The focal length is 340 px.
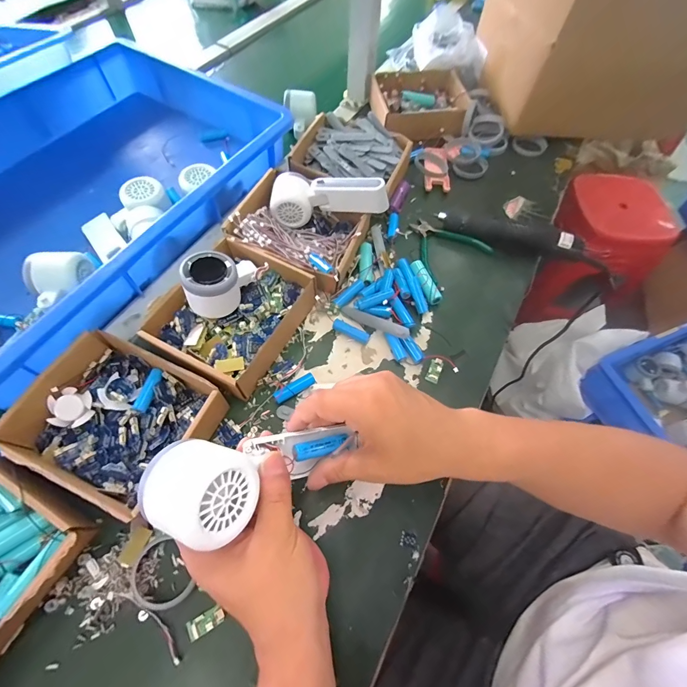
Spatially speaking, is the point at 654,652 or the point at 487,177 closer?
the point at 654,652

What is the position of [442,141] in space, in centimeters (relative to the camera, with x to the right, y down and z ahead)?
(17.9, -36.5, 62.2)

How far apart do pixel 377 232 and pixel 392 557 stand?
41.2 cm

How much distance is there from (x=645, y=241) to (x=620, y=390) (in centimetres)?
55.9

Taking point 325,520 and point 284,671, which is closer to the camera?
point 284,671

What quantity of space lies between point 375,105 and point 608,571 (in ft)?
2.596

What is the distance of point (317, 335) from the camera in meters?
0.441

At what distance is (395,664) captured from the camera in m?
0.423

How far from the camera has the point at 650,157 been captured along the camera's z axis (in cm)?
116.9

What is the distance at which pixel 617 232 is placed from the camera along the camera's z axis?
1047 millimetres

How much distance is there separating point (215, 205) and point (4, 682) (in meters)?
0.529

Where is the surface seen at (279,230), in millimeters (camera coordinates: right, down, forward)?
(-89, -156, 474)

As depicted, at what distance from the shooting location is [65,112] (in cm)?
56.7

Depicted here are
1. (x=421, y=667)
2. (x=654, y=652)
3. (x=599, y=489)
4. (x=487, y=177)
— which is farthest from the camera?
(x=487, y=177)

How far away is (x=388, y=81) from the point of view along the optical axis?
2.102 ft

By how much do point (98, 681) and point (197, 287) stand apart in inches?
13.82

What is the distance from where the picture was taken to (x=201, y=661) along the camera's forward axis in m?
0.294

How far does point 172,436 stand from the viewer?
1.186ft

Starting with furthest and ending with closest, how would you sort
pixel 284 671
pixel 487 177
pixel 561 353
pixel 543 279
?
pixel 543 279 → pixel 561 353 → pixel 487 177 → pixel 284 671

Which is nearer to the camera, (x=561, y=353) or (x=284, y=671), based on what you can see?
(x=284, y=671)

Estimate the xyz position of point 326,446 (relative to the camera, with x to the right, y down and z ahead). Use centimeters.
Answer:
(-1.4, 8.6, 28.8)

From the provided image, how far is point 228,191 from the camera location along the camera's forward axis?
0.511 m

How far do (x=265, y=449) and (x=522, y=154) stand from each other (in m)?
0.664
